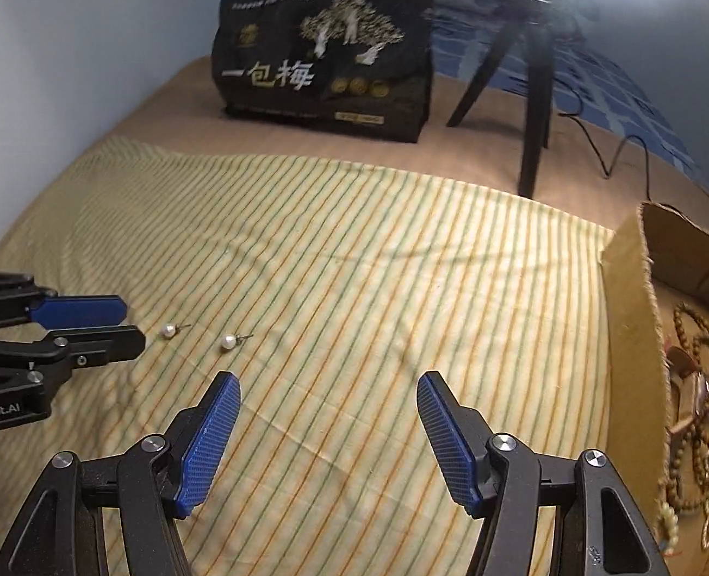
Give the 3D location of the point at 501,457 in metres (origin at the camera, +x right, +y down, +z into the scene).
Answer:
(0.037, 0.042, 0.071)

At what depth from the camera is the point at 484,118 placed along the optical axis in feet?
1.099

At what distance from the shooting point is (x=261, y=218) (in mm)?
237

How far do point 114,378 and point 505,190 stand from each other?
12.94 inches

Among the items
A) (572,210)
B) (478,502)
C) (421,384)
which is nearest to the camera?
(478,502)

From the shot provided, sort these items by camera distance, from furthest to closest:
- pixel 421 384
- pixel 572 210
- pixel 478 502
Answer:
pixel 572 210 > pixel 421 384 > pixel 478 502

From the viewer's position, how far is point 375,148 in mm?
290

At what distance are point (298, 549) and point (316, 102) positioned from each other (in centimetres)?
34.6

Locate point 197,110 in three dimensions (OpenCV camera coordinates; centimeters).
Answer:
(-20.2, -23.6, 36.0)

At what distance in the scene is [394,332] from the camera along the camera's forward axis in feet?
0.598

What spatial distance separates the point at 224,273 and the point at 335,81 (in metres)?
0.204

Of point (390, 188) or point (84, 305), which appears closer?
point (84, 305)

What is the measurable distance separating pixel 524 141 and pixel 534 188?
4.2cm

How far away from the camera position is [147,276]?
20.8 cm

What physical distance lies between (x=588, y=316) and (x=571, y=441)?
84 millimetres

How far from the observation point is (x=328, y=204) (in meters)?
0.242

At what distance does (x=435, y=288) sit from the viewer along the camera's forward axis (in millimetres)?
199

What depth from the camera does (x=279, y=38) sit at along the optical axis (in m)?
0.258

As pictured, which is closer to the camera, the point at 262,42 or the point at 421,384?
the point at 421,384

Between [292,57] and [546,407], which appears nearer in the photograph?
[546,407]

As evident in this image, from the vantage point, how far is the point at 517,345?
0.578 ft

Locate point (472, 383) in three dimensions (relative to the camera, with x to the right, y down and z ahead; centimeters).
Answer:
(6.3, 5.0, 16.5)

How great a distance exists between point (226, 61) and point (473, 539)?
17.58 inches
